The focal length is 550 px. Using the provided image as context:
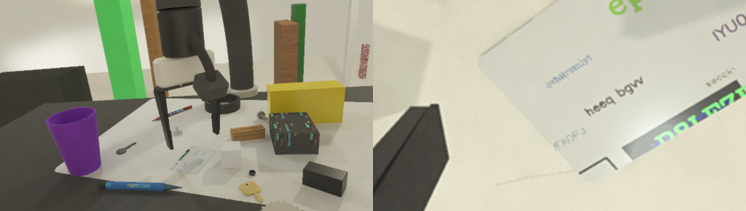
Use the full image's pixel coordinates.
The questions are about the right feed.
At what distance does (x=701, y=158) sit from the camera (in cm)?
16.7

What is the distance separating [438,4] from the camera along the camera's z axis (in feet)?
0.496

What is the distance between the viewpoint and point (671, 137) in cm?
16.3

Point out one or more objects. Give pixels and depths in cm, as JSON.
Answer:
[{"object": "card", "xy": [661, 35], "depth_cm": 14.7}]

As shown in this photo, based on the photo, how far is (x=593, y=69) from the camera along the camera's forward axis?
0.507ft

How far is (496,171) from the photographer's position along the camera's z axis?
0.584ft

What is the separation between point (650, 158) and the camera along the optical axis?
0.554ft

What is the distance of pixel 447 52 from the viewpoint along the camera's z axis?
0.519 feet
